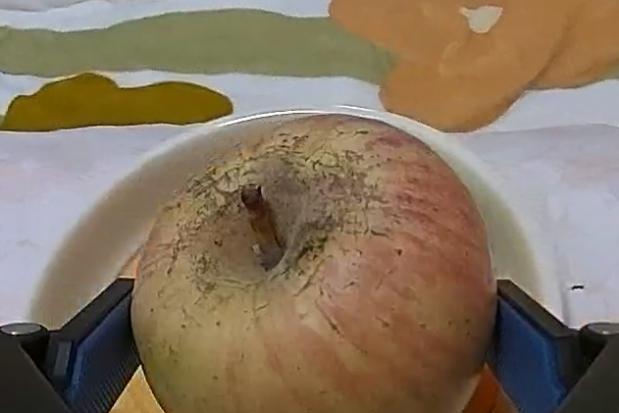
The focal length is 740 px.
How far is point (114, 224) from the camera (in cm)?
30.2
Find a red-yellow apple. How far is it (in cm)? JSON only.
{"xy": [316, 286], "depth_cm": 10.4}
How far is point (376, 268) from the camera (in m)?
0.104
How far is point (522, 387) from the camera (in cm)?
10.8
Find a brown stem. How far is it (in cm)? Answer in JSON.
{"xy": [267, 242], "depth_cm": 11.7}
